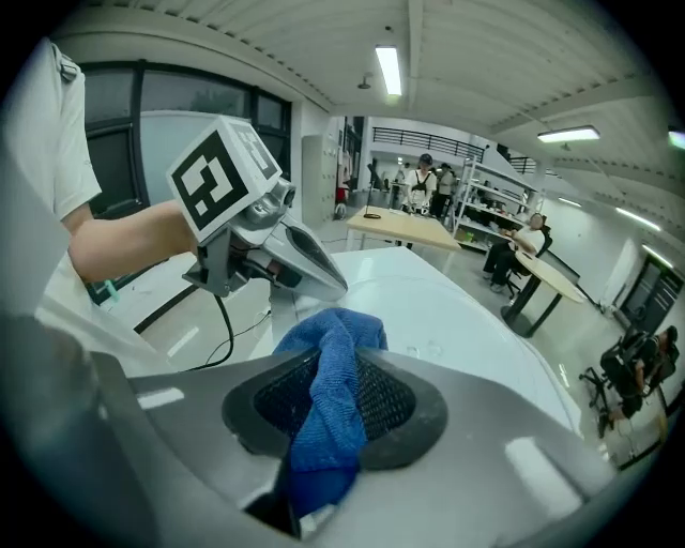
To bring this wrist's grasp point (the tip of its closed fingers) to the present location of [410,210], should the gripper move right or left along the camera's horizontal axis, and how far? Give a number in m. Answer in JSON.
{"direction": "right", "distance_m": 0.949}

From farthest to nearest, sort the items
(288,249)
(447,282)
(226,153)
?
(447,282)
(288,249)
(226,153)

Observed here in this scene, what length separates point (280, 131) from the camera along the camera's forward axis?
7.314ft

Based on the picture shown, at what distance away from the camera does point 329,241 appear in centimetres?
277.2

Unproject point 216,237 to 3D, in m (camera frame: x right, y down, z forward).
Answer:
(-0.097, -0.024, 0.106)

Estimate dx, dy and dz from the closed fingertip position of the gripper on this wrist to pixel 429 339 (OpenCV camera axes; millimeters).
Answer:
(96, 19, 35)

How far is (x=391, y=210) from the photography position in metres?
1.936

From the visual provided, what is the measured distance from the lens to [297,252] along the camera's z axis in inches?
5.65

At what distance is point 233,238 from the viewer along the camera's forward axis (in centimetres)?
11.3

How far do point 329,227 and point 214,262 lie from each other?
10.883ft

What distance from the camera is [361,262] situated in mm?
286

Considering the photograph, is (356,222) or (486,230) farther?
(486,230)

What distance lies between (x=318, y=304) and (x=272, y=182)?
12.7 cm

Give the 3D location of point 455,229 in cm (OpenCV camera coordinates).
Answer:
(241.5, -81.3, 293.1)

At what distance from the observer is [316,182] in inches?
109.23

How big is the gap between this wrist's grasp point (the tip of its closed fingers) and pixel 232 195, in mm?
122

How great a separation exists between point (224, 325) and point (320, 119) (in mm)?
4084

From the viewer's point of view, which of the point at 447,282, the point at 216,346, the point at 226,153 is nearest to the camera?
the point at 226,153

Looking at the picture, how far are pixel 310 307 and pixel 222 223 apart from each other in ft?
0.378

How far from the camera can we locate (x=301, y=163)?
2668mm

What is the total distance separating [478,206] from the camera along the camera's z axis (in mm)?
2607

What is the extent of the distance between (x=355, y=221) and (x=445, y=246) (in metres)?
0.803

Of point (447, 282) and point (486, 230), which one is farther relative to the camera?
point (486, 230)

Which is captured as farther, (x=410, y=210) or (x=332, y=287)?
(x=410, y=210)

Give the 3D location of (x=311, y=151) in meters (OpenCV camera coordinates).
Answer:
(-0.515, -2.099, 2.505)

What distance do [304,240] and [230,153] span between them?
0.113 m

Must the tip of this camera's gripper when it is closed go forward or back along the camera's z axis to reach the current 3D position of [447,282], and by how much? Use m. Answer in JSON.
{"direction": "forward", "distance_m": 0.148}
